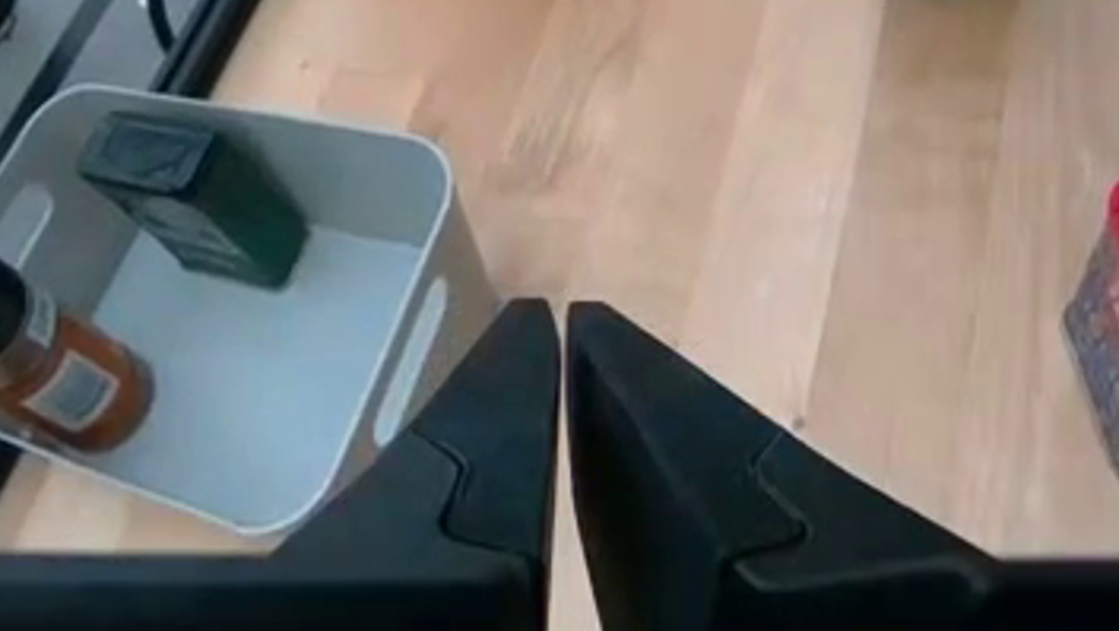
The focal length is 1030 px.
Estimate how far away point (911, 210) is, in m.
0.37
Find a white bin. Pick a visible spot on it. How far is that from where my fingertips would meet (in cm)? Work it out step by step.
Where the fingertips would meet: pixel (554, 364), depth ≈ 11.0 cm
White bin: pixel (299, 369), depth ≈ 40.8 cm
Ahead = object depth - fingertip depth = 40.8 - 11.0 = 29.8 cm
Right of the fingertips ≈ -7.3 cm
Down from the fingertips ≈ 5.4 cm
Total distance = √(ahead² + right² + down²) = √(29.8² + (-7.3)² + 5.4²) = 31.2 cm
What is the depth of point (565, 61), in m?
0.45
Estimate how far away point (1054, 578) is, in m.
0.04
